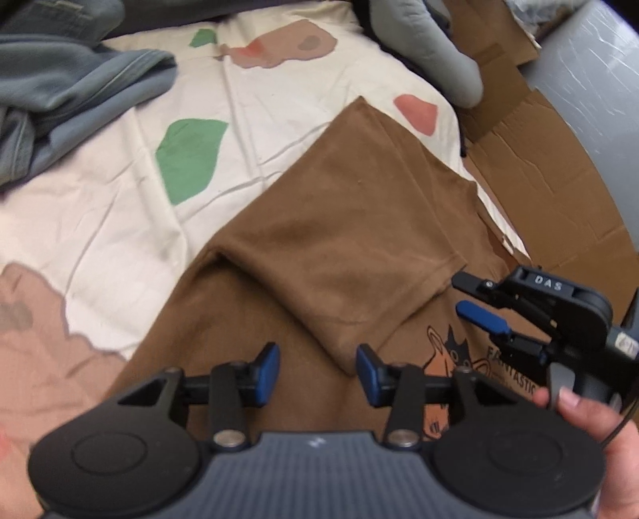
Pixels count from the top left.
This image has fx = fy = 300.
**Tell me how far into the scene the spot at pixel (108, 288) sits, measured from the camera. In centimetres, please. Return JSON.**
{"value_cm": 12.8}

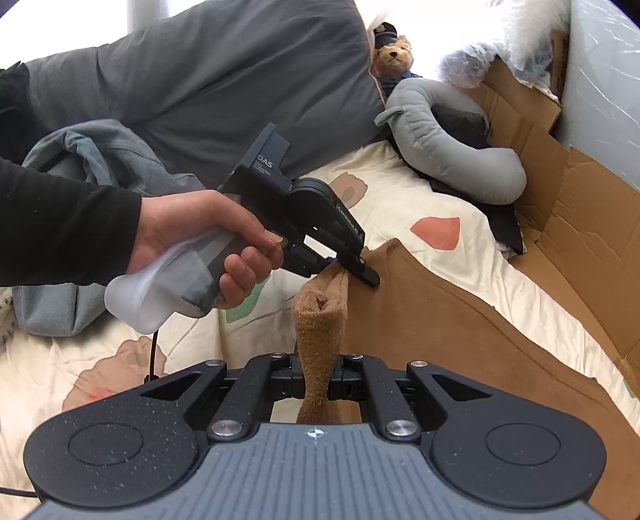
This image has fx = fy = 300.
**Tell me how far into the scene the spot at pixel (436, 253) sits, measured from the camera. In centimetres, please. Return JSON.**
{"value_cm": 37.7}

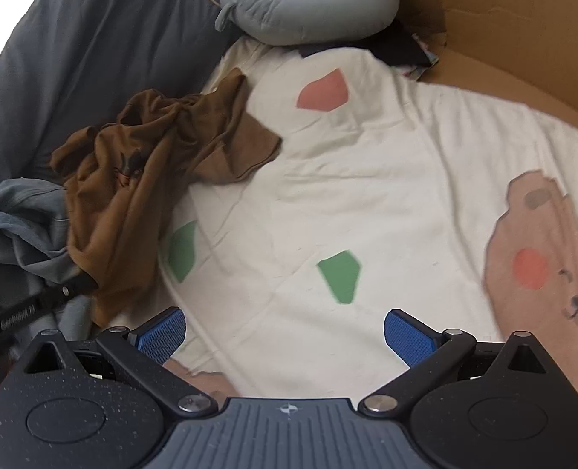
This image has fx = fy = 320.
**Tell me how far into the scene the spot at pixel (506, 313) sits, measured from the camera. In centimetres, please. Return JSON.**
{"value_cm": 20.4}

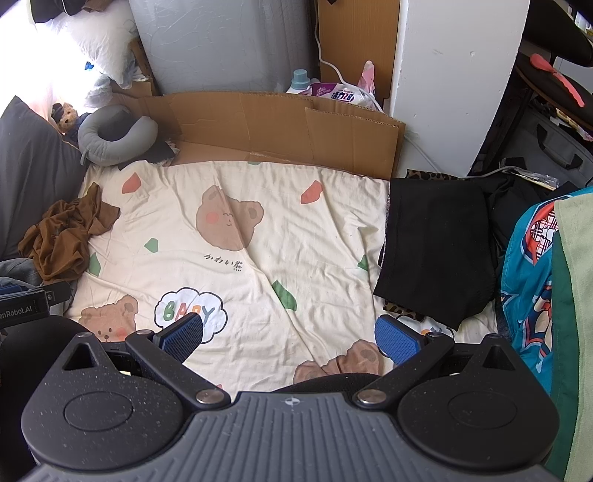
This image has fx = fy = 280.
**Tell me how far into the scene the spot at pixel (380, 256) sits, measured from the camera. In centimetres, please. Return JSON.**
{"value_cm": 56.7}

